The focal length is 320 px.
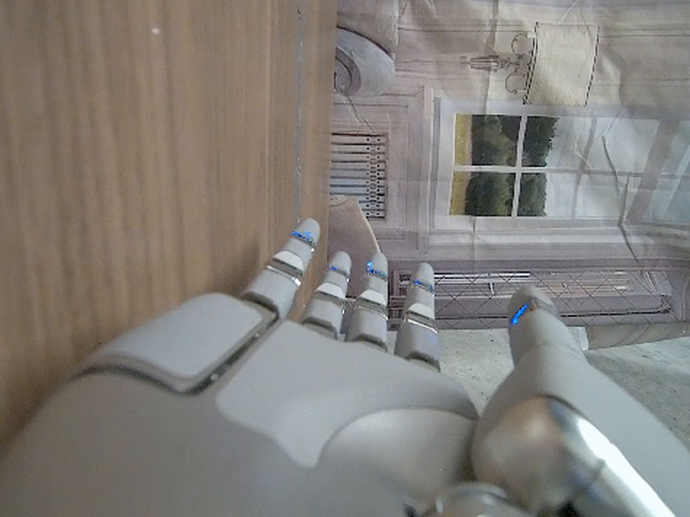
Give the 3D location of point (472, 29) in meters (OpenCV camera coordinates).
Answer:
(0.210, -0.343, 0.514)

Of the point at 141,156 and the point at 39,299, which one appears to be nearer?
the point at 39,299

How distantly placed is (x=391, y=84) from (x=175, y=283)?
1.721 feet

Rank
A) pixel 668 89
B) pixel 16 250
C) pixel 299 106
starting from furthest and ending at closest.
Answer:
pixel 668 89 → pixel 299 106 → pixel 16 250

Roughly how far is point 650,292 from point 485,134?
473 millimetres

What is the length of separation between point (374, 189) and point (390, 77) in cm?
17.1

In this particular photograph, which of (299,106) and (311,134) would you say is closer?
(299,106)

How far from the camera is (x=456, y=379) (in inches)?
24.46

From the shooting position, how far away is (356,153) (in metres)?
0.57

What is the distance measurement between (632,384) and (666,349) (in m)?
0.30

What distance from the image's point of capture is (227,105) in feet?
0.52

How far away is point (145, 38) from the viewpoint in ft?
0.34

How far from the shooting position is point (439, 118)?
0.55 meters

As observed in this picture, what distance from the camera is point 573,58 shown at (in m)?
0.51

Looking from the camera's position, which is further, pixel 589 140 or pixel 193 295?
pixel 589 140

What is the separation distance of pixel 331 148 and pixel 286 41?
0.32m

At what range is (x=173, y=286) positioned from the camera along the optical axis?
0.12 metres

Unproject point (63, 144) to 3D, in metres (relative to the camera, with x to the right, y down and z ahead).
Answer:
(-0.060, -0.023, 0.079)

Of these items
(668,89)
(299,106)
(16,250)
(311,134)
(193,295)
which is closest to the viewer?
(16,250)

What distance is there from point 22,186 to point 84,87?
2.7 cm

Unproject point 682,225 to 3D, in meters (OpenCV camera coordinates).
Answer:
(0.654, -0.059, 0.552)

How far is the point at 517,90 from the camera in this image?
53.1 centimetres

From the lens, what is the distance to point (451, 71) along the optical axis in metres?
0.54
